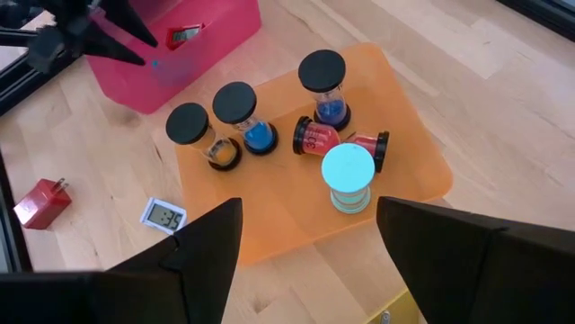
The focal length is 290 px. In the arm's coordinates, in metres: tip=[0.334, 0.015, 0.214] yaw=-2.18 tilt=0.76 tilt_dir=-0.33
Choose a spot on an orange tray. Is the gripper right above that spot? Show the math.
Orange tray: at (404, 171)
Spot straight below the gripper: (349, 251)
Error right in the picture ≈ 0.068 m
Error up in the picture ≈ 0.085 m
Picture right, in the arm's axes = (cos(yaw), sin(yaw)) = (cos(-2.18), sin(-2.18)) = (-0.572, -0.820)
Picture up, in the arm's axes = (-sin(yaw), cos(yaw)) = (0.820, -0.572)
Move = error right · picture right + error up · picture up = 0.068 · (-0.572, -0.820) + 0.085 · (0.820, -0.572) = (0.031, -0.104) m
Goal = tip + move = (0.334, 0.015) + (0.031, -0.104) = (0.365, -0.089) m
Distance to move = √(0.031² + (-0.104)²) = 0.109 m
Lined up (within 0.02 m)? 0.109 ≥ 0.02, so no
